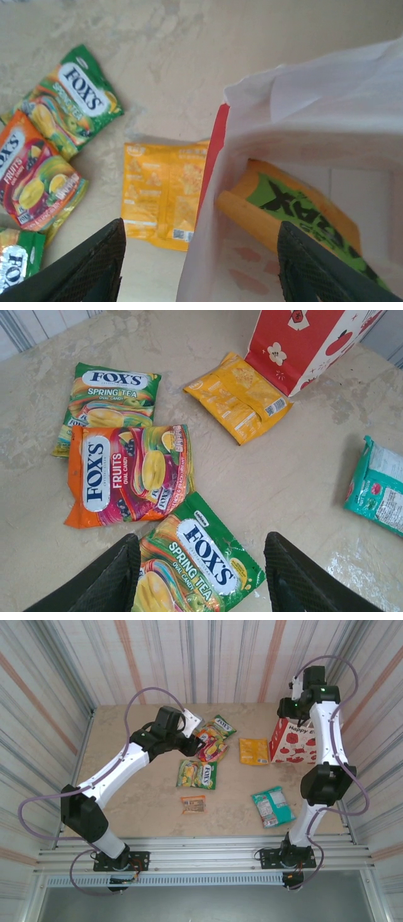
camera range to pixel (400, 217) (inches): 12.2
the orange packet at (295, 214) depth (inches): 7.9
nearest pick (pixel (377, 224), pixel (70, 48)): pixel (377, 224)
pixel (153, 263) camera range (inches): 13.6
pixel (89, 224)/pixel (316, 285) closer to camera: pixel (316, 285)
